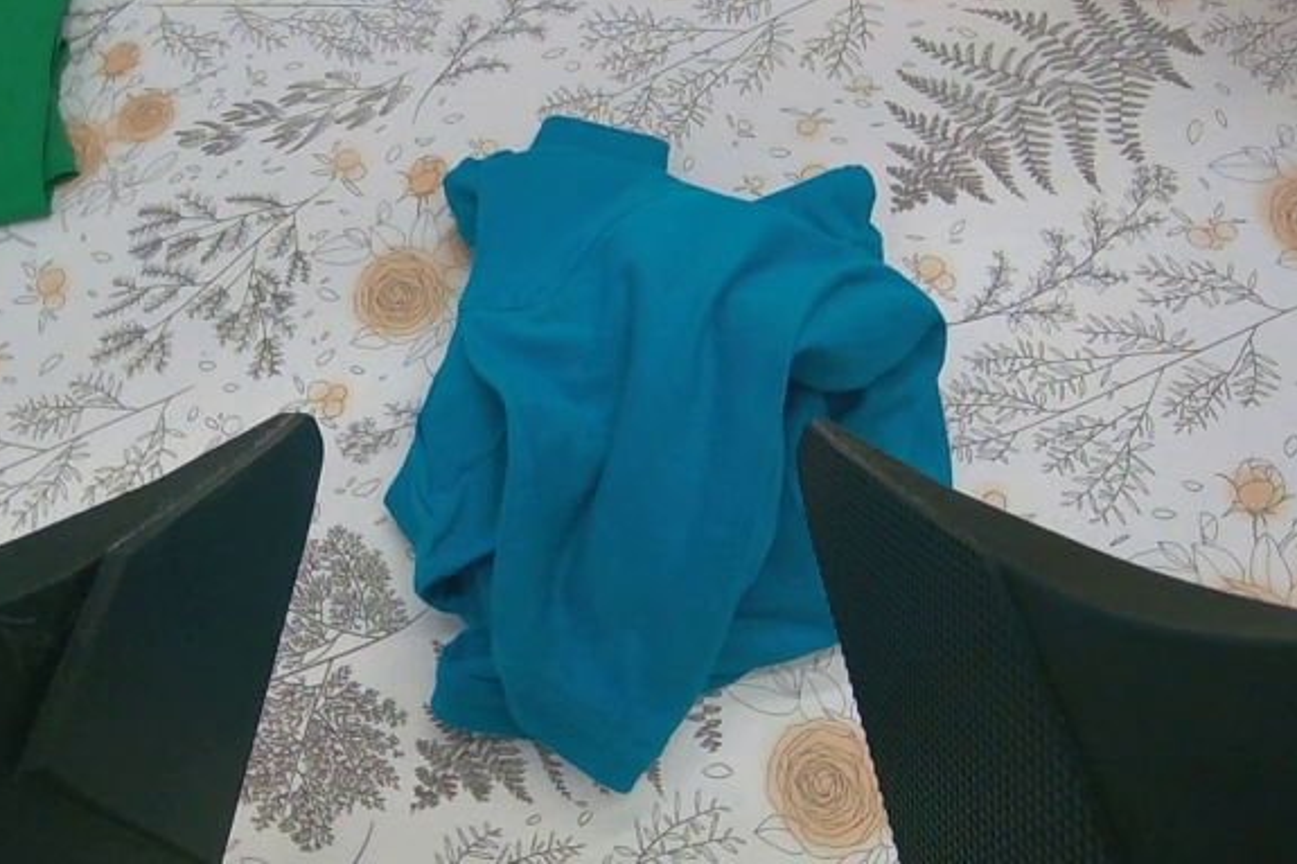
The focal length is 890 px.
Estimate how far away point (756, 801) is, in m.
0.29
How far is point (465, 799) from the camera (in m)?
0.29
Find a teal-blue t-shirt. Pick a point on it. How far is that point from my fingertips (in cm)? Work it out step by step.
Where the fingertips would meet: pixel (551, 438), depth ~ 14.9 cm
Teal-blue t-shirt: pixel (646, 436), depth ~ 25.2 cm
Ahead = object depth - fingertip depth = 25.2 - 14.9 = 10.3 cm
Right of the fingertips ~ 2.6 cm
Down from the fingertips ~ 1.2 cm
Straight-line distance = sqrt(ahead**2 + right**2 + down**2) = sqrt(10.3**2 + 2.6**2 + 1.2**2) = 10.7 cm
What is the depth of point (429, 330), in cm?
35.8
